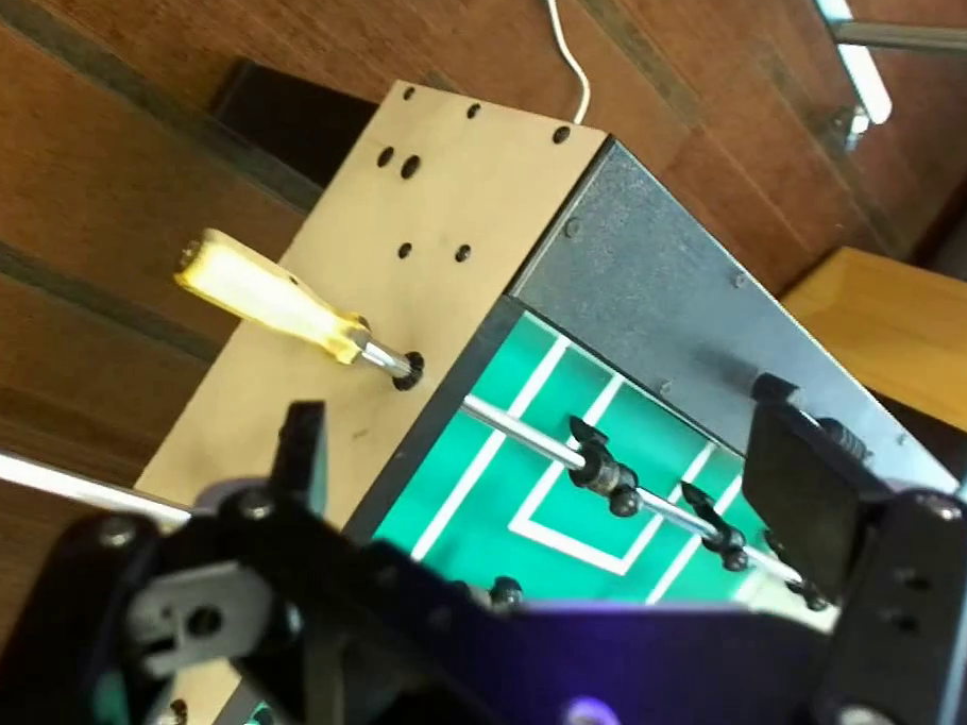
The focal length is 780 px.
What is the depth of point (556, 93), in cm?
156.5
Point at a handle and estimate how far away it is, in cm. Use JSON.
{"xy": [228, 274], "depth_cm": 43.2}
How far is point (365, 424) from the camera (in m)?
0.539
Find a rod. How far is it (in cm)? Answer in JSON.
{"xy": [479, 409], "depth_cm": 56.2}
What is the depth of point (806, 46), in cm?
177.0
